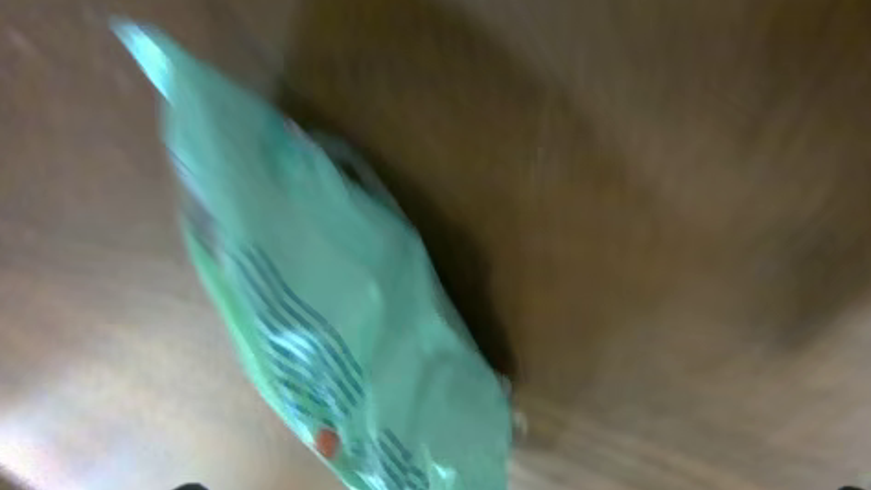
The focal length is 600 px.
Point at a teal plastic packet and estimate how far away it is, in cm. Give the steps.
Location: (369, 373)
Edge pixels: (231, 333), (413, 231)
Span in pixels = sqrt((413 - 231)**2 + (333 - 231)**2) = 209 px
Actual span ~ 4.3 cm
Depth = focal length * actual span / span in pixels = 600 * 4.3 / 209 = 12.3 cm
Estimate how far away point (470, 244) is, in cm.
13.8
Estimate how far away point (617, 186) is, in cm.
11.2
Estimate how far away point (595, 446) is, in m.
0.15
